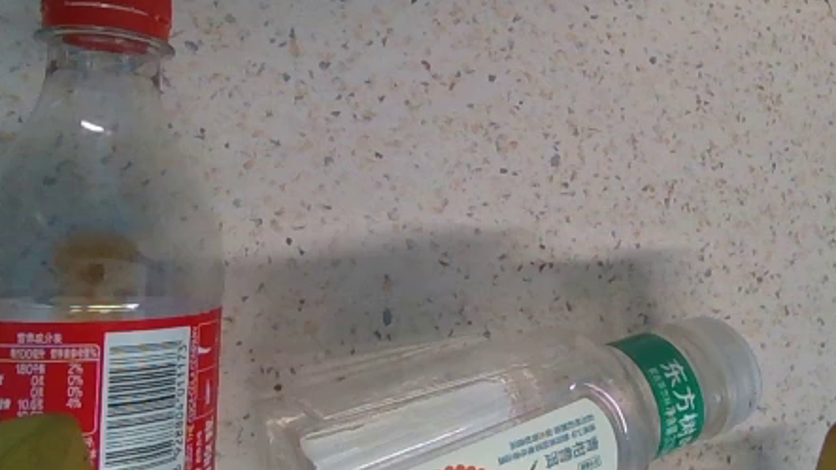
Would sliding the smaller red-capped bottle @ x=82, y=299 rightward in the image start closing the horizontal gap to the white-labelled bottle @ x=433, y=469? yes
If a vertical line swept across the image from right to left, which would it hit last: the smaller red-capped bottle @ x=82, y=299 or the white-labelled bottle @ x=433, y=469? the smaller red-capped bottle
